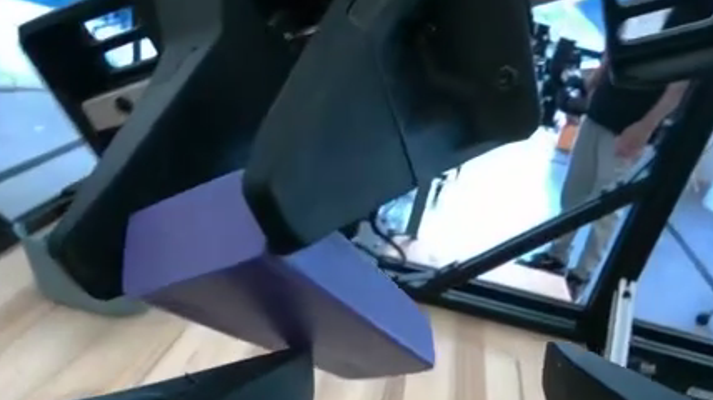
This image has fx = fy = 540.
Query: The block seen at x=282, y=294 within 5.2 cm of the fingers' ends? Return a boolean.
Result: true
